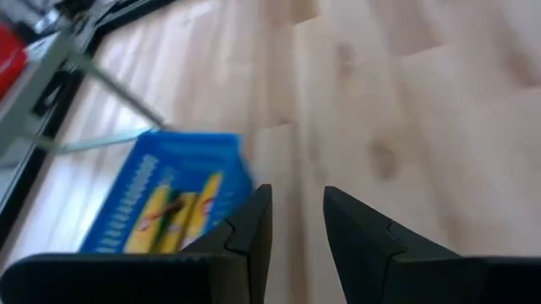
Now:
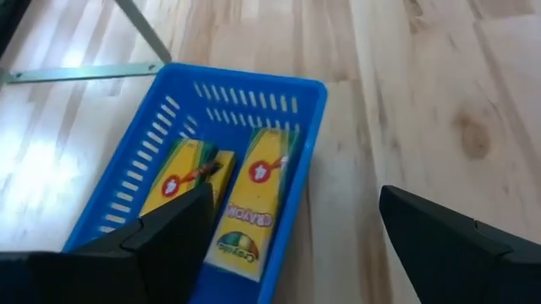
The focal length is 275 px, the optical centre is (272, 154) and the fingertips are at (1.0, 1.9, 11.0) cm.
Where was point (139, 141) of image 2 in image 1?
[121, 192]
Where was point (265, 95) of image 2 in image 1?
[206, 147]
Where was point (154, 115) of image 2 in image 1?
[133, 172]
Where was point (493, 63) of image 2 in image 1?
[405, 97]
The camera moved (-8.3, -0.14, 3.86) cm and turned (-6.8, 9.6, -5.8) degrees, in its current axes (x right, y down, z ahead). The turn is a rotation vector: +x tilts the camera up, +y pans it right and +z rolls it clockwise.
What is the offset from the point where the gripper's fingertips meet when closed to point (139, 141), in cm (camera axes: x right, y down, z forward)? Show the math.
Match in image 1: (121, 192)
Lens distortion: small
Without the rotation = (121, 192) rotated by (6.8, -9.6, 5.8) degrees = (54, 142)
Shift in x = 54 − 139 = -85 px
Pixels from centre = 54 − 272 = -218 px
Depth = (focal length × move right − pixels from centre × move ahead) / shift = (275 × (-8.3) − (-218) × 3.86) / (-85) = (-2282.5 − (-841.48)) / (-85) = -1441.02 / (-85) = 17.0 cm
Right of the camera = (x − centre x) × depth / focal length = (139 − 272) × 17.0 / 275 = -8.2 cm
Down from the camera = (y − centre y) × depth / focal length = (141 − 154) × 17.0 / 275 = -0.8 cm
From the fingertips = (right, down, depth) − fingertips = (-8.2, -0.8, 17.0) − (1.0, 1.9, 11.0) = (-9.2, -2.7, 6.0) cm
Would closing now pinch that exact spot? no
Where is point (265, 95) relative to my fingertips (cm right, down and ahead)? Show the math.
Match in image 1: (206, 147)
Lens distortion: small
Without the rotation = (206, 147) rotated by (6.8, -9.6, 5.8) degrees = (156, 103)
Shift in x = 156 − 265 = -109 px
Pixels from centre = 156 − 272 = -116 px
Depth = (focal length × move right − pixels from centre × move ahead) / shift = (275 × (-8.3) − (-116) × 3.86) / (-109) = (-2282.5 − (-447.76)) / (-109) = -1834.74 / (-109) = 16.8 cm
Right of the camera = (x − centre x) × depth / focal length = (265 − 272) × 16.8 / 275 = -0.4 cm
Down from the camera = (y − centre y) × depth / focal length = (95 − 154) × 16.8 / 275 = -3.6 cm
From the fingertips = (right, down, depth) − fingertips = (-0.4, -3.6, 16.8) − (1.0, 1.9, 11.0) = (-1.4, -5.5, 5.8) cm
Would closing now pinch that exact spot? no
